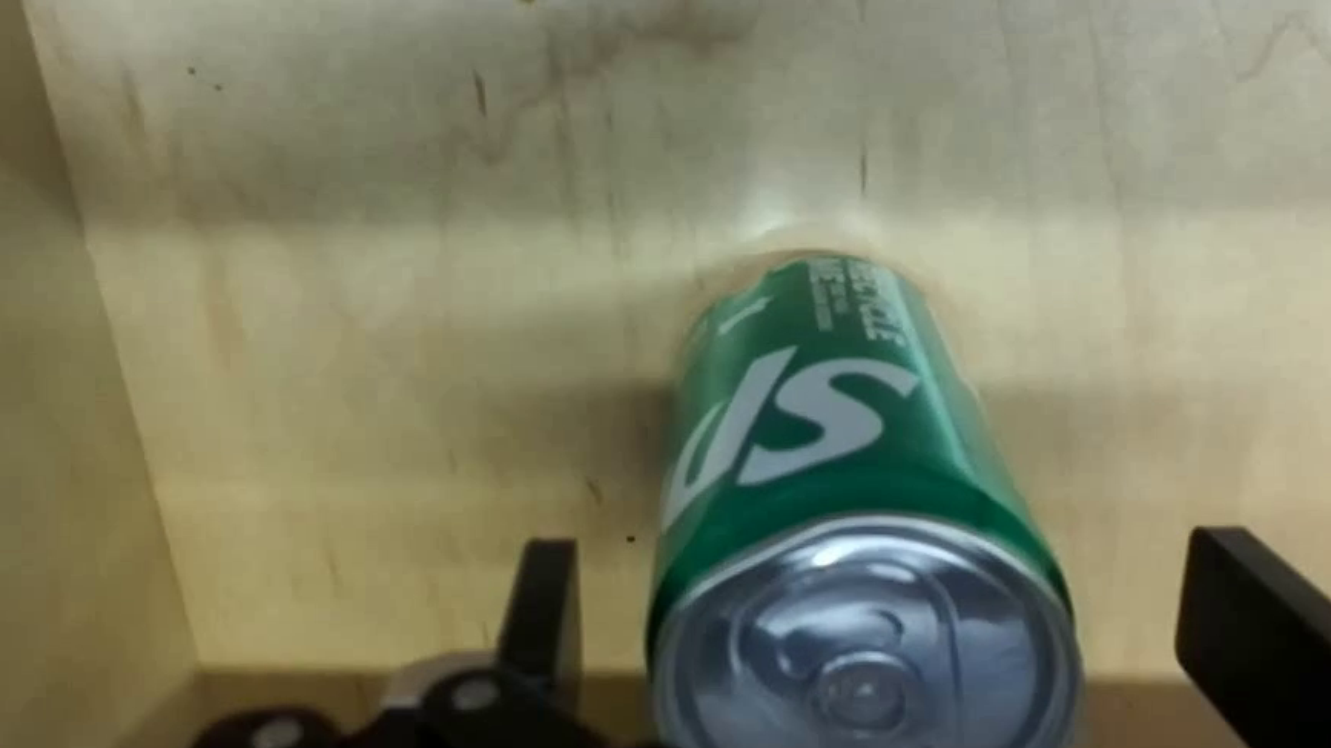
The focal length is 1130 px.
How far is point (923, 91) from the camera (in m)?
0.209
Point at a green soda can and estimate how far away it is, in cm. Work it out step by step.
Location: (846, 472)
Endpoints: (655, 564), (1031, 516)
Size in pixels = √((1031 - 655)² + (564 - 516)²) = 379 px
True size ≈ 5.0 cm
Distance = focal length · true size / size in pixels = 1130 · 5.0 / 379 = 14.9 cm
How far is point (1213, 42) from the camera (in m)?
0.201
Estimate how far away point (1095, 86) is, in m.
0.206
